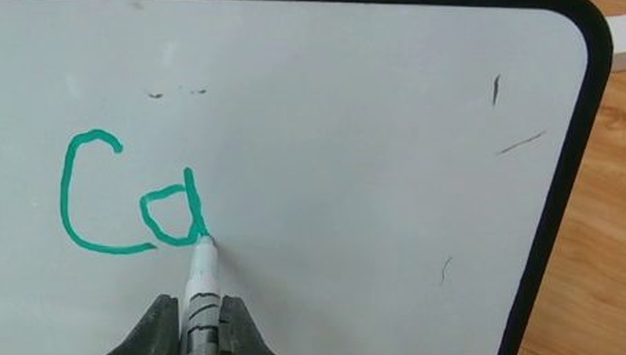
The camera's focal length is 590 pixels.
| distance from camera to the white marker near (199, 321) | 13 centimetres |
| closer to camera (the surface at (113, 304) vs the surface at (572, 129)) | the surface at (572, 129) |
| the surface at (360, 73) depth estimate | 16 centimetres |
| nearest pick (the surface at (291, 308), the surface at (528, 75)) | the surface at (528, 75) |
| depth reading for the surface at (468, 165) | 18 centimetres |
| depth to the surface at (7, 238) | 19 centimetres |
